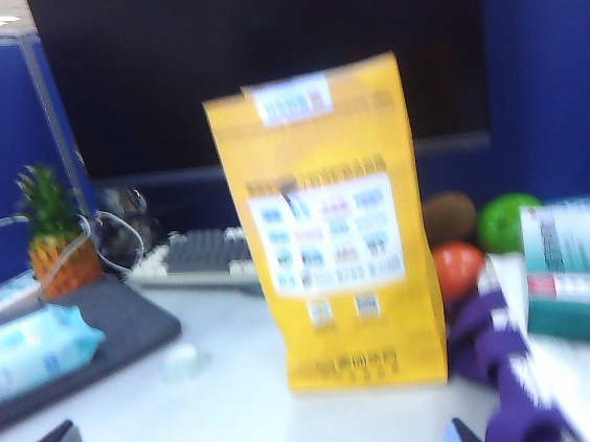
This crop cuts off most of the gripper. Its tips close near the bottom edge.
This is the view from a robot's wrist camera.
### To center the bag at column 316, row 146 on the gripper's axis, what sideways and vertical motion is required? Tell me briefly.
The gripper should go 0.010 meters right and 0.043 meters down.

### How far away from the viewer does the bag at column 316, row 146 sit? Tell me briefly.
0.355 meters.

